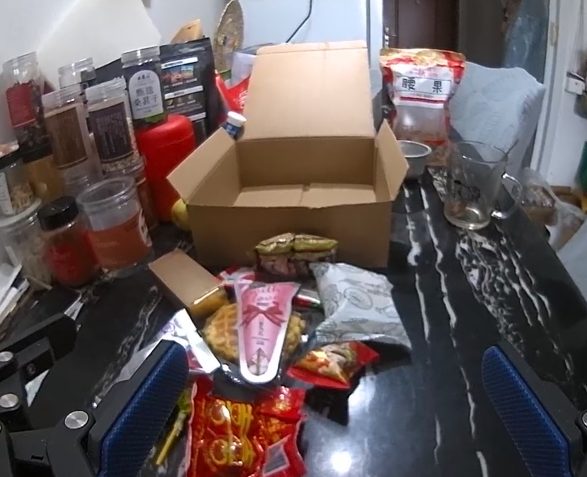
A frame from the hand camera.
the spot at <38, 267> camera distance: 41.1 cm
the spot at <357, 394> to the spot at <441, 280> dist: 18.1 cm
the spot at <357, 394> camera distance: 27.2 cm
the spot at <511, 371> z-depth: 8.2 cm
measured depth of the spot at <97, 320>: 36.8 cm
